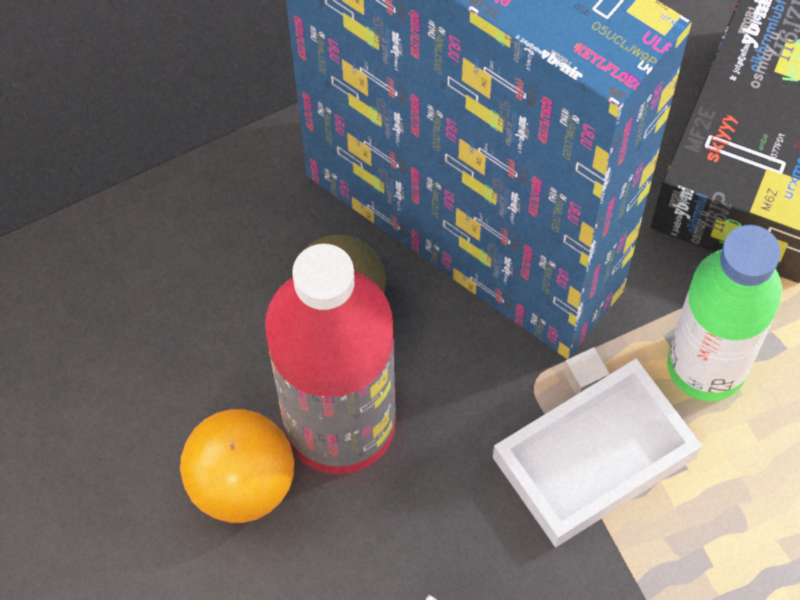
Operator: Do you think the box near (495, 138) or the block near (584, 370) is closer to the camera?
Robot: box
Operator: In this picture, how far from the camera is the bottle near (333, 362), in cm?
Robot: 92.4
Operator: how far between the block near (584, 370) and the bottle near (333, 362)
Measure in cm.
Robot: 20.7
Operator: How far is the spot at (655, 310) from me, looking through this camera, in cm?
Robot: 110.9
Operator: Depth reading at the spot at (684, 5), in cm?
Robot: 120.1
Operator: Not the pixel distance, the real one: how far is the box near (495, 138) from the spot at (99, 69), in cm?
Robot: 47.6
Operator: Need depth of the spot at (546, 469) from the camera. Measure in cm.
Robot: 106.4
